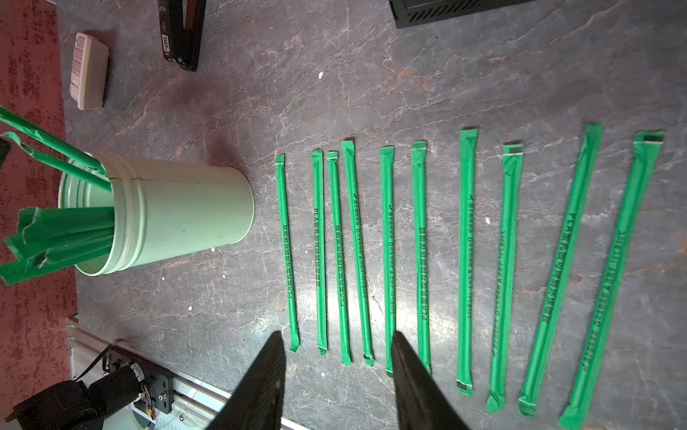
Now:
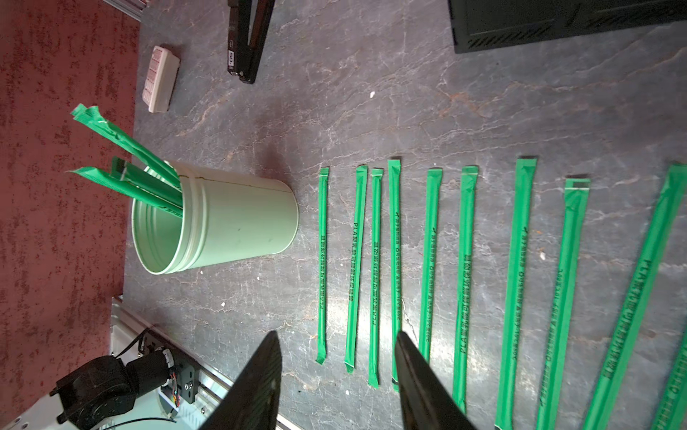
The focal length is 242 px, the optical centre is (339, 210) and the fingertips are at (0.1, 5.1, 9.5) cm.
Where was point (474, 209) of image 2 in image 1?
[425, 183]
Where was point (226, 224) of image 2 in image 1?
[168, 225]
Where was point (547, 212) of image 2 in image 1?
[490, 179]
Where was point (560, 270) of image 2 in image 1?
[502, 232]
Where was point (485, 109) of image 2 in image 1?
[428, 83]
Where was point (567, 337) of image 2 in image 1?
[511, 291]
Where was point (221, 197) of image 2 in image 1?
[162, 199]
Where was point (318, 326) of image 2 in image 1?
[289, 315]
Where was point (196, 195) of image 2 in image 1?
[131, 200]
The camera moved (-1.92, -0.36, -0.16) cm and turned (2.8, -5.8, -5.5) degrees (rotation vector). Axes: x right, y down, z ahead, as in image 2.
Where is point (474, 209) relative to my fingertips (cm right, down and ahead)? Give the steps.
In image 1: (425, 183)
Lens distortion: small
Without the rotation = (425, 183) rotated by (-2.8, 5.8, 5.5) degrees = (455, 204)
Disparity in x = 455 - 474 = -19 px
Pixels from centre = 455 - 339 = 116 px
Depth = (focal length · move right - pixels from centre · move ahead) / disparity = (242 · (-1.92) - 116 · (-0.16)) / (-19) = (-464.64 - (-18.56)) / (-19) = -446.08 / (-19) = 23.5 cm
Right of the camera = (x - centre x) · depth / focal length = (474 - 339) · 23.5 / 242 = 13.1 cm
Down from the camera = (y - centre y) · depth / focal length = (209 - 210) · 23.5 / 242 = -0.1 cm
From the fingertips = (right, down, depth) - fingertips = (13.1, -0.1, 23.5) - (0.1, 5.1, 9.5) = (13.0, -5.2, 14.0) cm
Between the fingers? no
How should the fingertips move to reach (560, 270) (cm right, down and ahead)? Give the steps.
In image 1: (502, 232)
Lens distortion: small
Without the rotation = (502, 232) rotated by (-2.8, 5.8, 5.5) degrees = (538, 264)
Disparity in x = 538 - 560 = -22 px
Pixels from centre = 538 - 339 = 199 px
Depth = (focal length · move right - pixels from centre · move ahead) / disparity = (242 · (-1.92) - 199 · (-0.16)) / (-22) = (-464.64 - (-31.84)) / (-22) = -432.8 / (-22) = 19.7 cm
Right of the camera ≈ 18.1 cm
Down from the camera ≈ 4.6 cm
From the fingertips = (right, down, depth) - fingertips = (18.1, 4.6, 19.7) - (0.1, 5.1, 9.5) = (18.0, -0.5, 10.2) cm
Between the fingers? no
